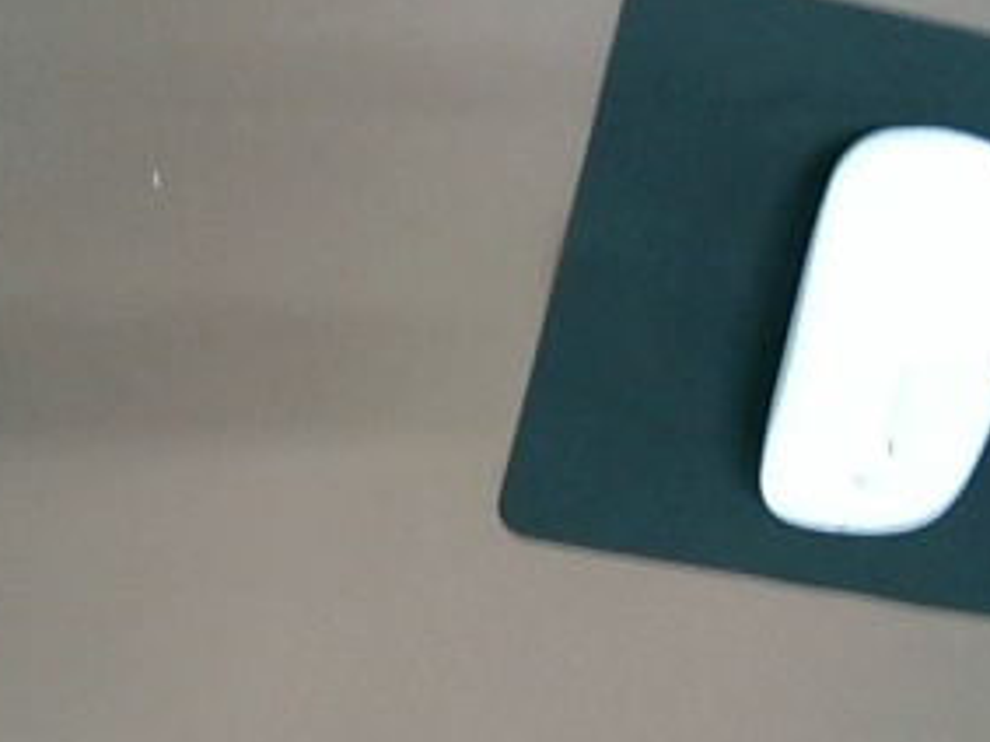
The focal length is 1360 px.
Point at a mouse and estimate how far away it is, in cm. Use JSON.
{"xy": [900, 327], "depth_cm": 34.7}
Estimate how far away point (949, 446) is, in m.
0.362
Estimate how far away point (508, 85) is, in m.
0.337
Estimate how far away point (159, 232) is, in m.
0.348
